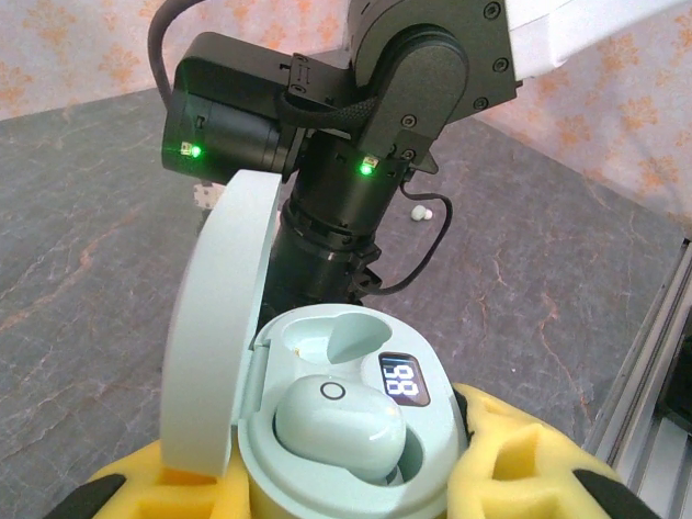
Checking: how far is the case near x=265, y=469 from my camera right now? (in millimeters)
63
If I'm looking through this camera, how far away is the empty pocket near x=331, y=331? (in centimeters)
10.2
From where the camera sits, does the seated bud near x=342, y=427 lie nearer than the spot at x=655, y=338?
yes
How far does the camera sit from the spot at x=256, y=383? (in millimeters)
78
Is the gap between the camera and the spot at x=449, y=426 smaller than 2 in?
no
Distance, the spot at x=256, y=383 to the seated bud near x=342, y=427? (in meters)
0.021
